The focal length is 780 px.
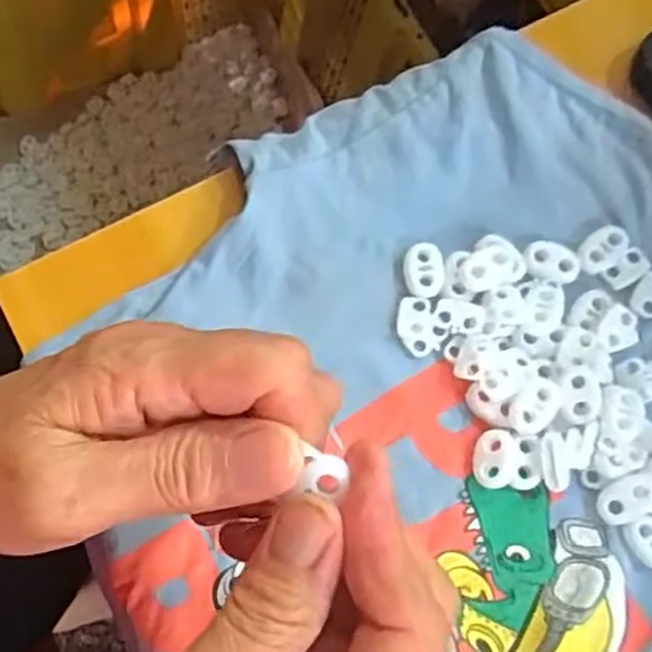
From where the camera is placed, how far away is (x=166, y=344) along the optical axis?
0.194 metres

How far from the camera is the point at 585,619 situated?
0.293 meters

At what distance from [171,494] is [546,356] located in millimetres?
185

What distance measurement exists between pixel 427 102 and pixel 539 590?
204 mm

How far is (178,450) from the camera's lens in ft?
0.621

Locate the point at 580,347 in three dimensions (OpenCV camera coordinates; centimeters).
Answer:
(9.7, 1.0, 32.1)

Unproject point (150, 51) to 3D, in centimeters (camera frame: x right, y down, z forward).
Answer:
(-20.2, -30.5, 90.9)

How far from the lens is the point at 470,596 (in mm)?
297

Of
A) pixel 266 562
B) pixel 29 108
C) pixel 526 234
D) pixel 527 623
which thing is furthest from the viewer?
pixel 29 108

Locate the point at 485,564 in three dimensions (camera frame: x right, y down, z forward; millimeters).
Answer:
(60, 92, 301)

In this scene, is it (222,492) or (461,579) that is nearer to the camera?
(222,492)

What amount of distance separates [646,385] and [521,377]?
0.170 feet

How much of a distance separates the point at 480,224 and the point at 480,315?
4.3cm

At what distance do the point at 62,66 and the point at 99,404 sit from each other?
2.458 feet

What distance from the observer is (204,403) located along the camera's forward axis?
19.3 cm

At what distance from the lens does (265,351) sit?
191mm

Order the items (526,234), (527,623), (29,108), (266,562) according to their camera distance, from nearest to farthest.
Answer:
(266,562)
(527,623)
(526,234)
(29,108)

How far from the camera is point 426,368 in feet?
1.056

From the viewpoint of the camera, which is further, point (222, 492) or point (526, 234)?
point (526, 234)

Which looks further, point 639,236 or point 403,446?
point 639,236

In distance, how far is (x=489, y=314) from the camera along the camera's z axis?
0.323 m

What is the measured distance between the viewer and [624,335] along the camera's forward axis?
33.0 cm

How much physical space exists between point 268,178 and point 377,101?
6.3 centimetres
